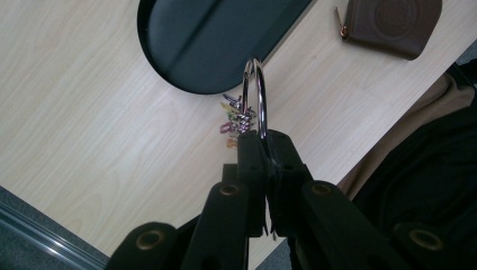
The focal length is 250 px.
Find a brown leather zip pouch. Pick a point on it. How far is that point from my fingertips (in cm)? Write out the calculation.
Where the fingertips would meet: at (259, 151), depth ≈ 11.4 cm
Brown leather zip pouch: at (389, 25), depth ≈ 29.2 cm
Ahead = object depth - fingertip depth = 29.2 - 11.4 = 17.8 cm
Right of the fingertips ≈ 17.3 cm
Down from the fingertips ≈ -14.0 cm
Distance = sqrt(ahead^2 + right^2 + down^2) = sqrt(17.8^2 + 17.3^2 + (-14.0)^2) = 28.5 cm
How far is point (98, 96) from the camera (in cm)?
31.5
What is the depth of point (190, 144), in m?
0.33
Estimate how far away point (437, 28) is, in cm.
32.2
